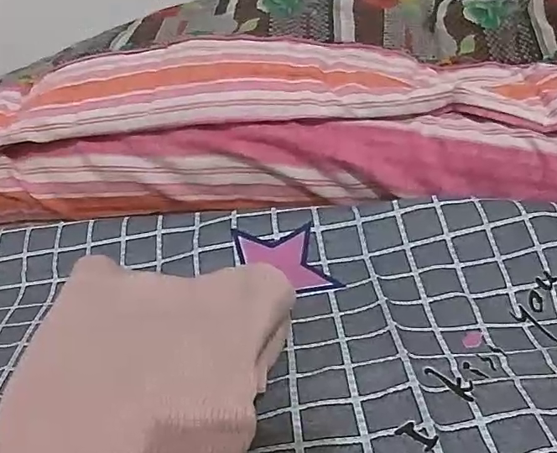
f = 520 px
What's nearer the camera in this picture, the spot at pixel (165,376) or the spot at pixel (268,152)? spot at pixel (165,376)
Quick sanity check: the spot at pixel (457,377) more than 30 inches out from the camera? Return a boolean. false
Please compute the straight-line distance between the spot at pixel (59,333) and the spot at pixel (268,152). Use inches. 11.7
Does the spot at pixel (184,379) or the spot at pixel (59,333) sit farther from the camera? spot at pixel (59,333)
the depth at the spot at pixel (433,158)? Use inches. 21.4
